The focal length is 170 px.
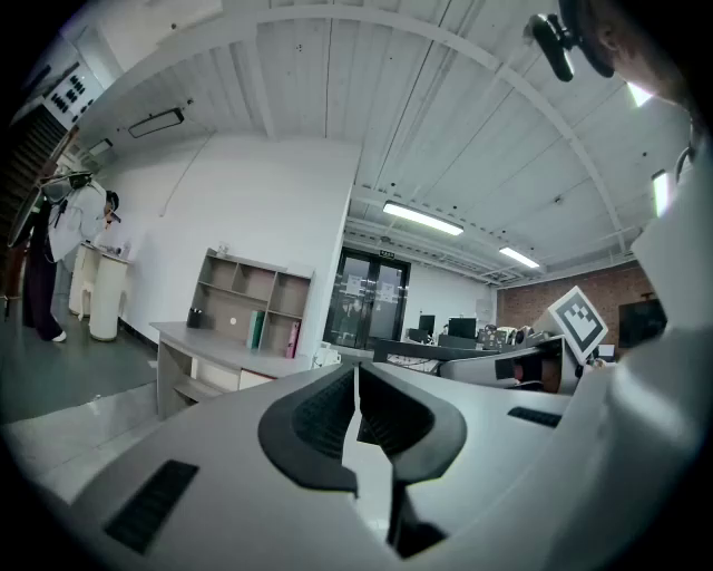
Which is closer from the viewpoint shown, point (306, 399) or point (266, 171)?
point (306, 399)

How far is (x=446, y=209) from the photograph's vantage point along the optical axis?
226.7 centimetres

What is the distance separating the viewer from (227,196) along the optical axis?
4.083 feet

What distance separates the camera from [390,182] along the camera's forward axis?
6.719ft

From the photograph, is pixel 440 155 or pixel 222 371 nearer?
pixel 222 371

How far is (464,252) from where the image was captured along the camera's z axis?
124.57 inches

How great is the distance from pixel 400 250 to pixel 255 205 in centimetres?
304.7

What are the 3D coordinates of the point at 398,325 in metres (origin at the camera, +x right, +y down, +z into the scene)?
(0.986, 0.930, 3.740)

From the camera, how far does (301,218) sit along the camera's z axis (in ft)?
4.32

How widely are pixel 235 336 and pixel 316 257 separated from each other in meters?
0.88

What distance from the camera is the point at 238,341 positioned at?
3.312 ft

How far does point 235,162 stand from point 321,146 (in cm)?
92.4

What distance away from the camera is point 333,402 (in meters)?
0.08

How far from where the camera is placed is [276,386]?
2.86 inches

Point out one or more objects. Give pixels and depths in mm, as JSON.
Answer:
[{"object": "shelf", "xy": [253, 299], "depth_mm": 1151}]

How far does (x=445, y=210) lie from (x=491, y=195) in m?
0.72

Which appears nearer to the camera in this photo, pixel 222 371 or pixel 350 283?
pixel 222 371

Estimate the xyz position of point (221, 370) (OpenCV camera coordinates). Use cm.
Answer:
(-73.8, 47.6, 72.5)
